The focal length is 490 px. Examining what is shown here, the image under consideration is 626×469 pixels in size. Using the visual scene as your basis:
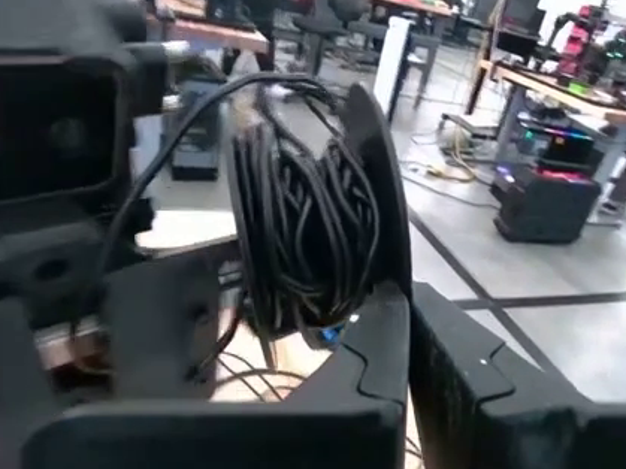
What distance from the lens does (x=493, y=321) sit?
1.902 metres

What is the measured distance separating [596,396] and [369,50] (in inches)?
183.97

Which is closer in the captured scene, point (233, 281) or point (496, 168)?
point (233, 281)

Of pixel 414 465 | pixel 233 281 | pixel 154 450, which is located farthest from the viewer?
pixel 414 465

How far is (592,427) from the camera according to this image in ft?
0.113

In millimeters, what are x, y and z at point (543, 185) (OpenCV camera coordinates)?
(1234, -261, 2467)

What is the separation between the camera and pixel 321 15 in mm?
4082

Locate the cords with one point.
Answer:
[310,220]

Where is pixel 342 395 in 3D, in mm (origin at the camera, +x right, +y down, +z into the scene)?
(4, 19, 59)

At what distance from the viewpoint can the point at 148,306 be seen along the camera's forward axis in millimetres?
133

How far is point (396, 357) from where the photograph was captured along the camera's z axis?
0.068 meters

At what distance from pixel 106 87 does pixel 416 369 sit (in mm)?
98

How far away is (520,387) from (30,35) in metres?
0.118

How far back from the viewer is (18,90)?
111 millimetres

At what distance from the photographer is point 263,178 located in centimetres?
11.7

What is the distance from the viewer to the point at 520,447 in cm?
4.6

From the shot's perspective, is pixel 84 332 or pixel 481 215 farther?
pixel 481 215

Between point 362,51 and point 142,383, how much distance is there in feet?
18.854
